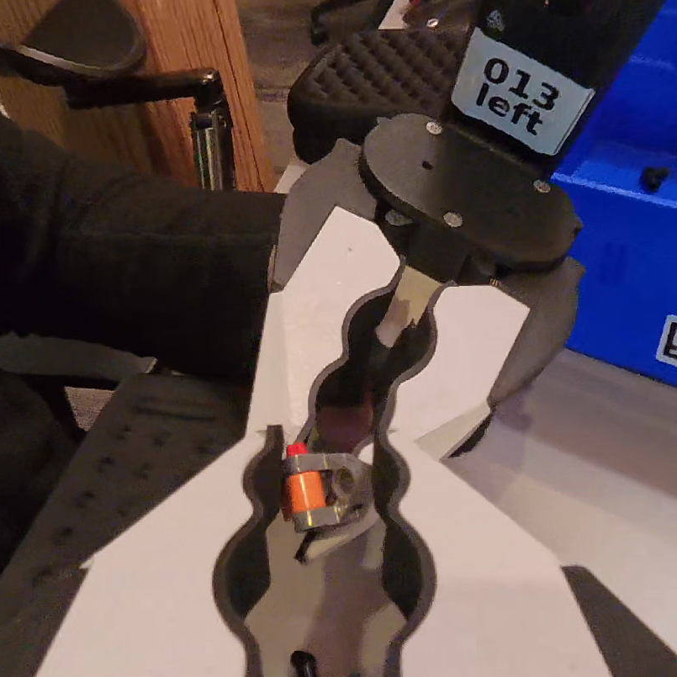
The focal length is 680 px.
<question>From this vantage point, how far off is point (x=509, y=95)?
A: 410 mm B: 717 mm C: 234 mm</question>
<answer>C</answer>
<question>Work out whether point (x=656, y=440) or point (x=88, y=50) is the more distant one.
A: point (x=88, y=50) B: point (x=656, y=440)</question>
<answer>A</answer>
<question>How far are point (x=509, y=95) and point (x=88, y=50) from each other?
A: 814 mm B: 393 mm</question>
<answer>B</answer>
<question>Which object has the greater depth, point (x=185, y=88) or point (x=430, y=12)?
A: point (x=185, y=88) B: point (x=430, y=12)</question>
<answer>B</answer>
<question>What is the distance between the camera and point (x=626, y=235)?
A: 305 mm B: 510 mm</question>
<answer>A</answer>
